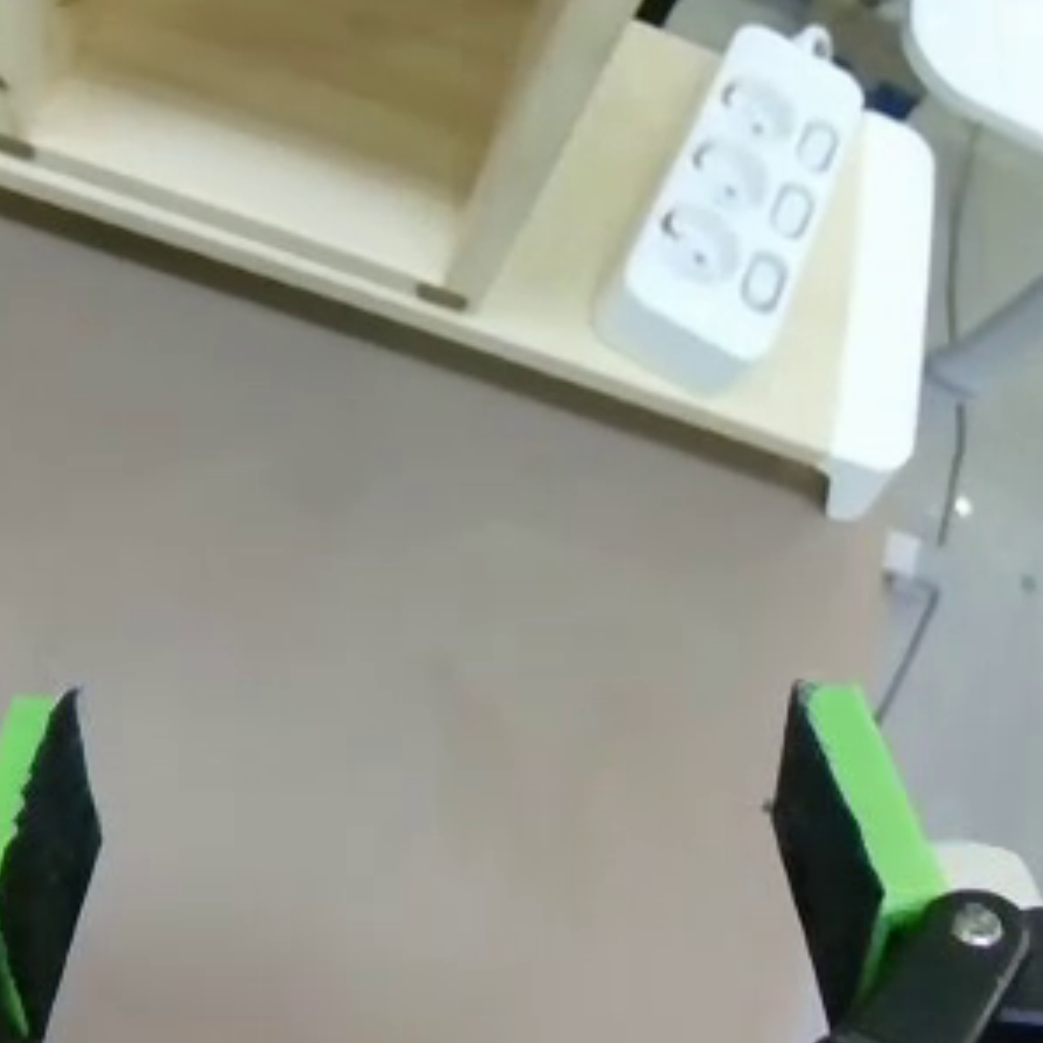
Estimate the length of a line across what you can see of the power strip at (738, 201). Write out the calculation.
True span ≈ 7.0 cm
Opposite edges: (669, 166), (813, 239)
Span in pixels = sqrt((813 - 669)^2 + (239 - 166)^2) = 161 px
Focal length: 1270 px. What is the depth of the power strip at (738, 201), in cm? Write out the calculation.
Distance = focal length * true span / span in pixels = 1270 * 7.0 / 161 = 55.2 cm
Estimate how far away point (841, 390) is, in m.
0.542
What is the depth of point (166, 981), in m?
0.444
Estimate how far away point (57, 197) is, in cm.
52.2
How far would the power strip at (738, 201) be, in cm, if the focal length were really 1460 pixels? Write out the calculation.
Distance = focal length * true span / span in pixels = 1460 * 7.0 / 161 = 63.5 cm
